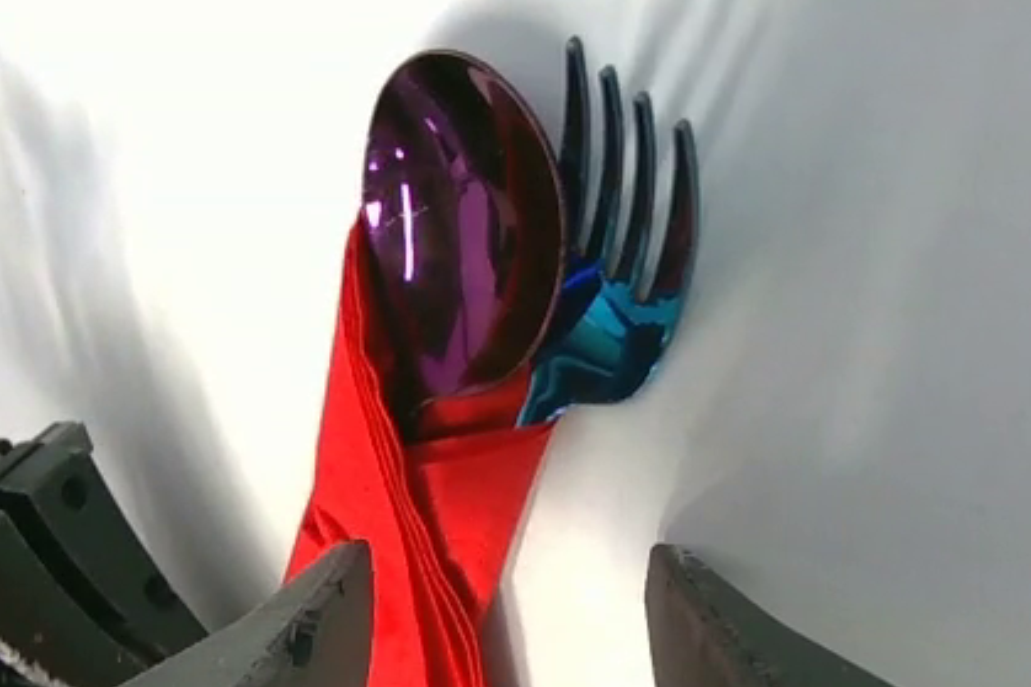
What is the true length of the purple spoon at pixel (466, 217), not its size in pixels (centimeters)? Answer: 4.3cm.
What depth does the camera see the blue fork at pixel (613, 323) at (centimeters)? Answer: 12.6cm.
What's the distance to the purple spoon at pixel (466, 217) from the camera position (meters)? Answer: 0.123m.
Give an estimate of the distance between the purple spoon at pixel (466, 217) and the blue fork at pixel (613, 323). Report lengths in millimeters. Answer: 23mm.
